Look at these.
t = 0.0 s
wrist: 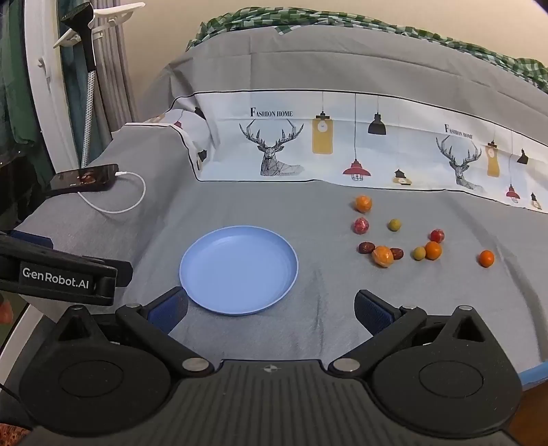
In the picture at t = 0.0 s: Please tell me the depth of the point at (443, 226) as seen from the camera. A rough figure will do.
That's 51 centimetres.

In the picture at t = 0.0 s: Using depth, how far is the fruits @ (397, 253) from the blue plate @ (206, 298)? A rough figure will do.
About 35 centimetres.

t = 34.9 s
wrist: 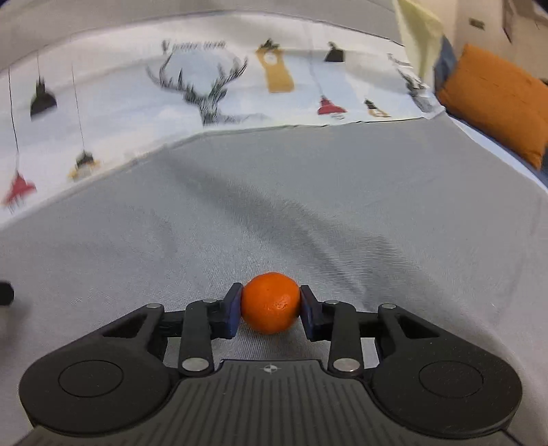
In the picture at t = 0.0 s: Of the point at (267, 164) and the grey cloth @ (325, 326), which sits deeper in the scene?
That would be the point at (267, 164).

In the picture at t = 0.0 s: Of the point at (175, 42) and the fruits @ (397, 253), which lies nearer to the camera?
The nearer one is the fruits @ (397, 253).

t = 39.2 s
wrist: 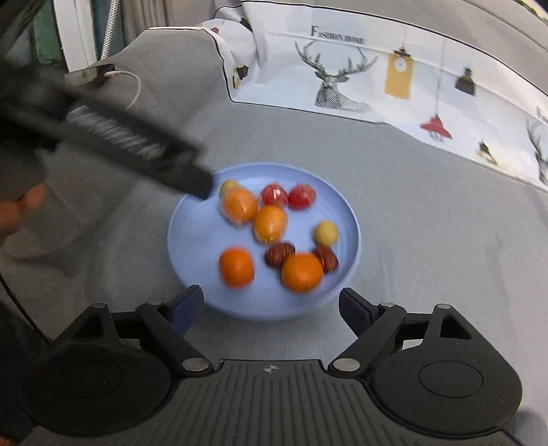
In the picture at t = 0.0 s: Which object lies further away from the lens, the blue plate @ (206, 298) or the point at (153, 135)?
The farther one is the point at (153, 135).

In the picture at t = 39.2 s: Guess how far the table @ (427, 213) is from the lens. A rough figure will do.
About 31 centimetres.

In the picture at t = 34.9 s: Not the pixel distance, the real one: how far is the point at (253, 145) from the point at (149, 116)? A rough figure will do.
Just about 20 centimetres.

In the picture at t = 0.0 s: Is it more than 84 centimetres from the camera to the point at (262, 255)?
nope

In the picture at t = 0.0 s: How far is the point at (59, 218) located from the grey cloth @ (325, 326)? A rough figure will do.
Straight line: 46 centimetres.

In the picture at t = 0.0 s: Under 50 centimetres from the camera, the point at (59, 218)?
yep

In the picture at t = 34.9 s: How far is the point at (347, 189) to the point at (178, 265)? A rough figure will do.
Around 19 centimetres, point to point.

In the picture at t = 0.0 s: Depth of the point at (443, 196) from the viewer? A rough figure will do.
It's roughly 59 centimetres from the lens.

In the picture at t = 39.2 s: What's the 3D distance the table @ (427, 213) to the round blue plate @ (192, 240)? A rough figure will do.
They're about 30 centimetres apart.

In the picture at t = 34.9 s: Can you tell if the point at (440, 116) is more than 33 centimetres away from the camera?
yep

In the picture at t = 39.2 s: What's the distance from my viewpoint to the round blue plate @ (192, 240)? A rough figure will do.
About 27 centimetres.

